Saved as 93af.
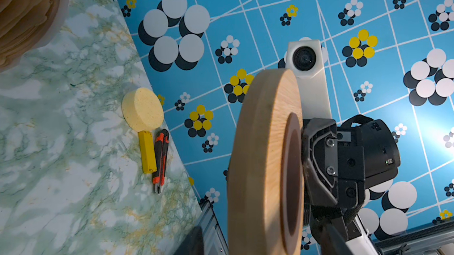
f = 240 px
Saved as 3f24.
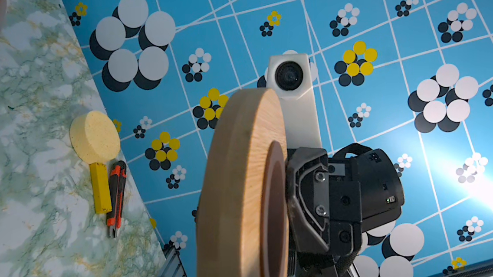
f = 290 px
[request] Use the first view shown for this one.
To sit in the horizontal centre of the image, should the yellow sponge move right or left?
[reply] right
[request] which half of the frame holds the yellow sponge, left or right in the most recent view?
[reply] left
